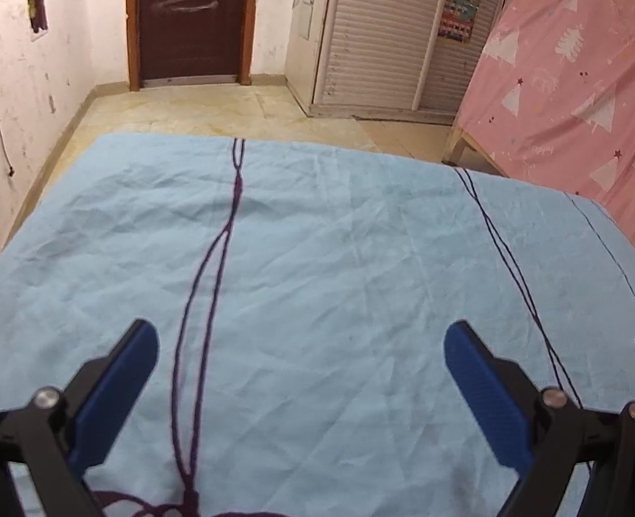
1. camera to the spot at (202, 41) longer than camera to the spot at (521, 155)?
yes
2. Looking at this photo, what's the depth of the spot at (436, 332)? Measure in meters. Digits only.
0.2
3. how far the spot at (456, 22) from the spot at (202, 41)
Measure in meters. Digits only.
1.8
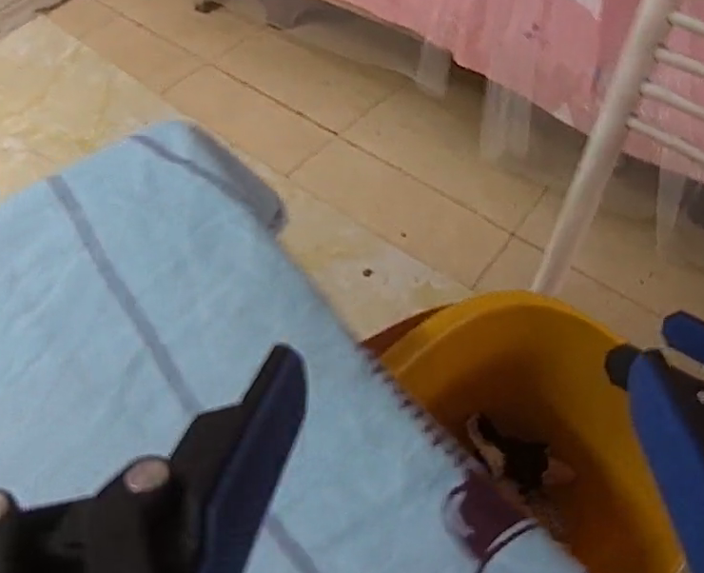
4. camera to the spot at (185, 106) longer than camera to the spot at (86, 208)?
yes
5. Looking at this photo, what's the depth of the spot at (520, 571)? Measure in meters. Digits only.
0.2
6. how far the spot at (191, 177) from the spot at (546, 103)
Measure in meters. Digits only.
1.1
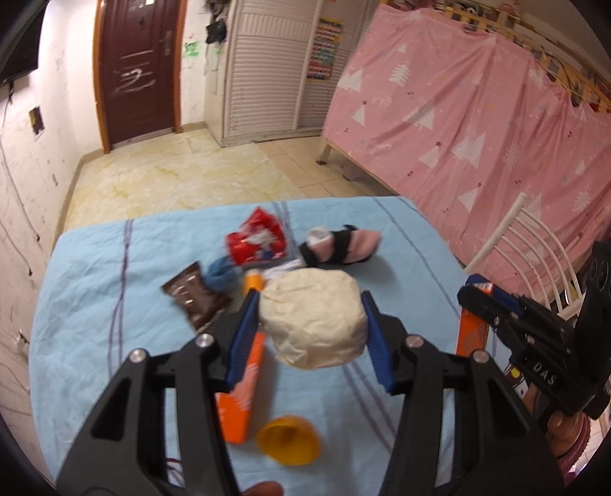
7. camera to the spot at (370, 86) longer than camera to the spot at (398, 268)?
yes
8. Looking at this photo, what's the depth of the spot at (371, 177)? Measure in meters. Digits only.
1.9
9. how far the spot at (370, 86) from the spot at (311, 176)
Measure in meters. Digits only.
0.8
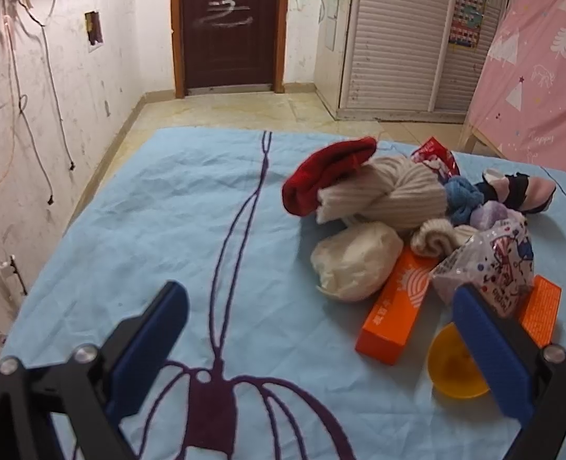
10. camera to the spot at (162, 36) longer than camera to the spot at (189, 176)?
yes
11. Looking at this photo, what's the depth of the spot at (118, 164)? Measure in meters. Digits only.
1.7
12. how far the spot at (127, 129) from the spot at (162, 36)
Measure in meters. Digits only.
0.8
